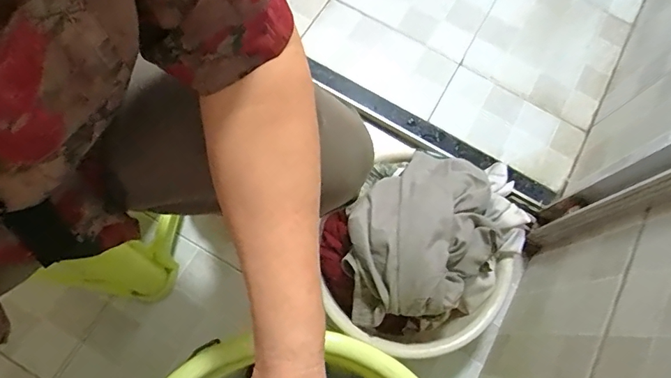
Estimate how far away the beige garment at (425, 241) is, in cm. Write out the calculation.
Opposite edges: (348, 220), (531, 220)
Actual size: about 26.6 cm
Apparent size = 531 - 348 = 183 px
Focal length: about 450 px
Depth = focal length * actual size / apparent size = 450 * 26.6 / 183 = 65.4 cm
